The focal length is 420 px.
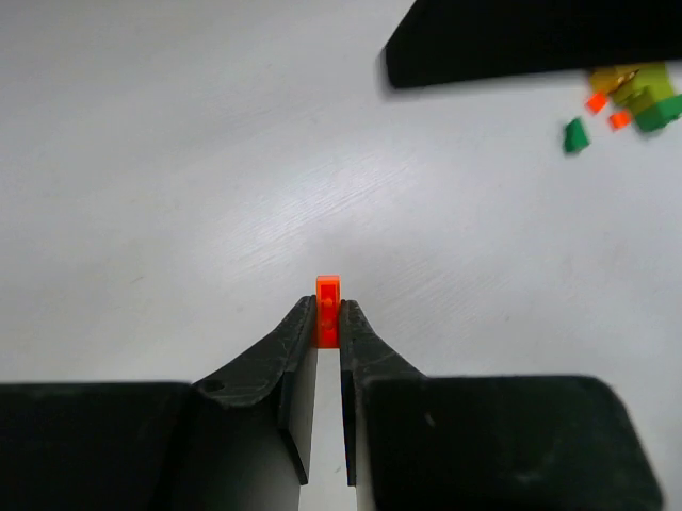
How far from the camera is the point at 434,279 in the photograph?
372 millimetres

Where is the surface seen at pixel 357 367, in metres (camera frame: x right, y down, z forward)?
(0.003, 0.021, 0.084)

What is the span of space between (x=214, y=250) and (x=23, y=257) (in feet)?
0.457

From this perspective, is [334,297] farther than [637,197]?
No

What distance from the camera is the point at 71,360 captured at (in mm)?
304

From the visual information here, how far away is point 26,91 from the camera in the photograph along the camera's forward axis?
13.27 inches

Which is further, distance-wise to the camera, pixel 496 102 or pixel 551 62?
pixel 496 102

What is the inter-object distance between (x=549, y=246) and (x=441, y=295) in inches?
4.93

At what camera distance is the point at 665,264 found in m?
0.424

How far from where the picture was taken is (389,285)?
1.191 ft

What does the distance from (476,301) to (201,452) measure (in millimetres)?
362

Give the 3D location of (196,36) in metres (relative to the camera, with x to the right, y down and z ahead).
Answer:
(-0.134, -0.205, 0.376)

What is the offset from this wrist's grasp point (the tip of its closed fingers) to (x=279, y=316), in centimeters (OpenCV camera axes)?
(-4.6, 2.9, 19.0)

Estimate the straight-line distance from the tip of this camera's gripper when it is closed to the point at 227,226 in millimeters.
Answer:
222

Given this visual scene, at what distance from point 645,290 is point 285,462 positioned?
0.465 metres

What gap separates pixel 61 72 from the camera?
34.6 centimetres

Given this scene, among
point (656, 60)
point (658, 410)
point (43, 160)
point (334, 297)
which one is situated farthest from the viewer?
point (658, 410)

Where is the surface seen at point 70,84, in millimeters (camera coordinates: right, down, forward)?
(-229, -148, 345)

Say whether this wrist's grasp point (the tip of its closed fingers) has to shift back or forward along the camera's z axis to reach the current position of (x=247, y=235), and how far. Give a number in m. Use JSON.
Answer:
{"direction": "forward", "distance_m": 0.198}

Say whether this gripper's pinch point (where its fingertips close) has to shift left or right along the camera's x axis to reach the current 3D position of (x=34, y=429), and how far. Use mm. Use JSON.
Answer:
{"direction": "left", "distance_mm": 18}

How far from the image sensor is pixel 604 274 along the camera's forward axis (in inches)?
16.05

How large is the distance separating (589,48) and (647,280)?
41.5 cm

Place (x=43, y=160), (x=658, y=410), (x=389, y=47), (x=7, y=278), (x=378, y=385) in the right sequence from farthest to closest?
(x=658, y=410) → (x=43, y=160) → (x=7, y=278) → (x=389, y=47) → (x=378, y=385)

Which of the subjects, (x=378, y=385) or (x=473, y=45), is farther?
(x=473, y=45)

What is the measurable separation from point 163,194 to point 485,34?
0.303 meters

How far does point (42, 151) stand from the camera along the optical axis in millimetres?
330

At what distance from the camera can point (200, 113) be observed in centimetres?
36.2
